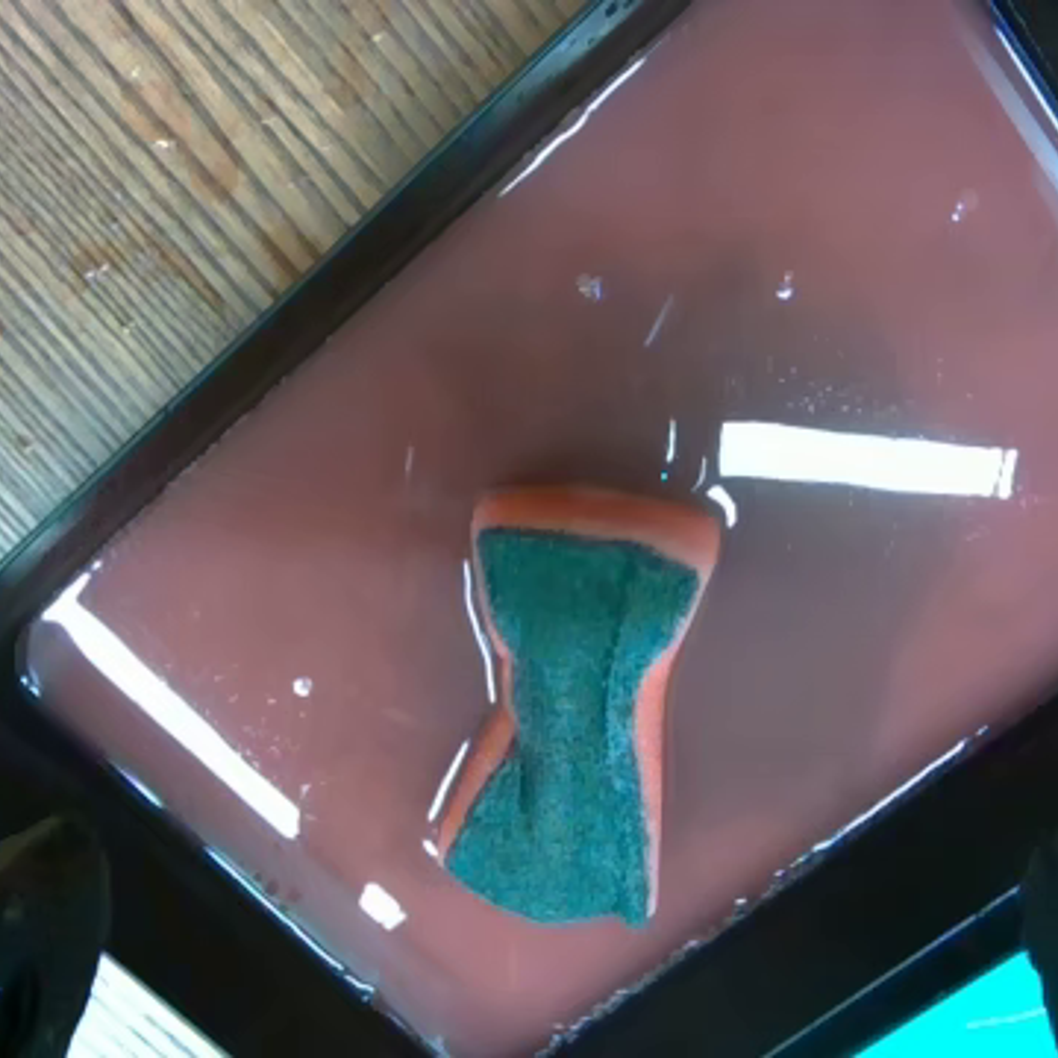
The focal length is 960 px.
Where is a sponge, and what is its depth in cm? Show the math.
Pixel: (583, 721)
Opposite edges: (538, 924), (603, 488)
Apparent span = sqrt((603 - 538)^2 + (924 - 488)^2) = 441 px
True span: about 9.9 cm
Depth = focal length * true span / apparent span = 960 * 9.9 / 441 = 21.6 cm
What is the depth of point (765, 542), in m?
0.221
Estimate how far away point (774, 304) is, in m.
0.206
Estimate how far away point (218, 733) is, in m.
0.231
